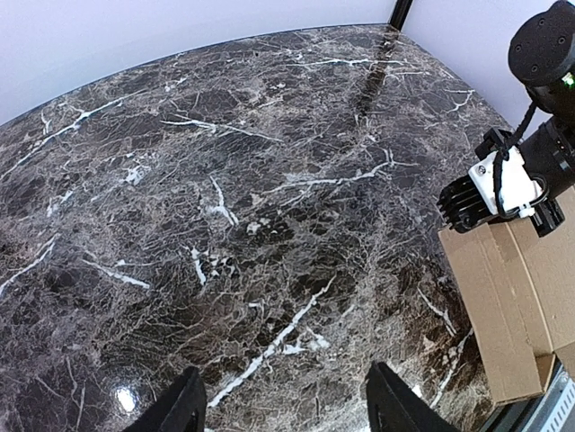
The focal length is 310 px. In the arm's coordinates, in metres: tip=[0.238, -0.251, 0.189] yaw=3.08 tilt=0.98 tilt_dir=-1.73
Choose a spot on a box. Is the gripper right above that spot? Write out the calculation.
Box: at (514, 274)
Spot straight below the gripper: (257, 385)
Gap right in the image ≈ 0.206 m
Gap up in the image ≈ 0.064 m
Image right, in the arm's axes = (cos(yaw), sin(yaw)) = (cos(3.08), sin(3.08)) = (-0.998, 0.062)
Image up, in the arm's axes = (-sin(yaw), cos(yaw)) = (-0.062, -0.998)
Move = gap right × image right + gap up × image up = 0.206 × (-0.998, 0.062) + 0.064 × (-0.062, -0.998) = (-0.210, -0.051) m
Target = tip + move = (0.238, -0.251) + (-0.210, -0.051) = (0.028, -0.302) m
Distance to move = √((-0.210)² + (-0.051)²) = 0.216 m
Lined up (within 0.02 m)? 0.216 ≥ 0.02, so no
